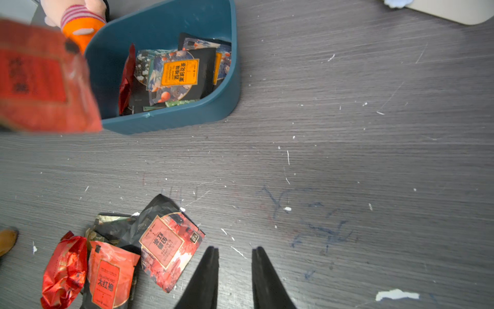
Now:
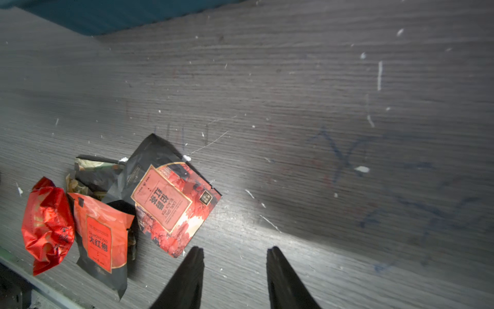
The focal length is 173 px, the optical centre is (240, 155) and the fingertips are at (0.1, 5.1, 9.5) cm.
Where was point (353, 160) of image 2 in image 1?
[282, 204]
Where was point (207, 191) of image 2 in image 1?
[195, 232]
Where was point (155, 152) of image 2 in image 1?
[161, 206]
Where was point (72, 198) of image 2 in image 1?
[90, 247]
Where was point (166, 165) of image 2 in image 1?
[168, 215]
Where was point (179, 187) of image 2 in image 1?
[176, 230]
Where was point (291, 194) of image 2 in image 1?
[250, 228]
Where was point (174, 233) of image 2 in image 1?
[169, 268]
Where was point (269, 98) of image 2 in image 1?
[234, 169]
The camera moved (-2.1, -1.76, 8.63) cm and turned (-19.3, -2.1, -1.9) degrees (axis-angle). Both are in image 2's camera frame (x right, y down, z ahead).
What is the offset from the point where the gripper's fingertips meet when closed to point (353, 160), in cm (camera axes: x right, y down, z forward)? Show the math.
Same point in image 1: (282, 204)
Lens distortion: small
Corrected for the turn = (282, 204) rotated by (19.3, 2.1, 1.9) degrees = (286, 146)
Parallax in x = 286 - 353 = -67 px
Pixels from centre = 286 - 240 = 46 px
Depth = (focal length * move right - pixels from centre * move ahead) / parallax = (173 * (-2.1) - 46 * 8.63) / (-67) = (-363.3 - 396.98) / (-67) = -760.28 / (-67) = 11.3 cm
Right of the camera = (x - centre x) * depth / focal length = (353 - 240) * 11.3 / 173 = 7.4 cm
Down from the camera = (y - centre y) * depth / focal length = (160 - 155) * 11.3 / 173 = 0.3 cm
Offset = (right, down, depth) - fingertips = (7.4, 0.3, 11.3) - (0.1, 5.1, 9.5) = (7.3, -4.8, 1.8) cm
Between the fingers? no
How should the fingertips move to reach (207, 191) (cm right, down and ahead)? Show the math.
Same point in image 1: (195, 232)
Lens distortion: small, but non-square pixels can throw off triangulation
Depth by eye: about 15.0 cm
Right of the camera = (x - centre x) * depth / focal length = (207 - 240) * 15.0 / 173 = -2.9 cm
Down from the camera = (y - centre y) * depth / focal length = (191 - 155) * 15.0 / 173 = 3.1 cm
Offset = (right, down, depth) - fingertips = (-2.9, 3.1, 15.0) - (0.1, 5.1, 9.5) = (-3.0, -2.0, 5.5) cm
Between the fingers? no
